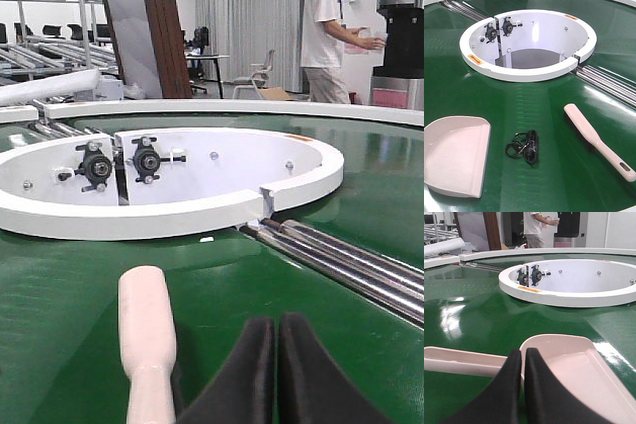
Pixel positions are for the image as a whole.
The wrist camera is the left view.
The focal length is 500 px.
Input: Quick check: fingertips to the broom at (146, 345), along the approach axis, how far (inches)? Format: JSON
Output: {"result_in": 7.0}
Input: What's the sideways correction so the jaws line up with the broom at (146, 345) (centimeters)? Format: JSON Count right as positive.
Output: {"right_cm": -8.2}
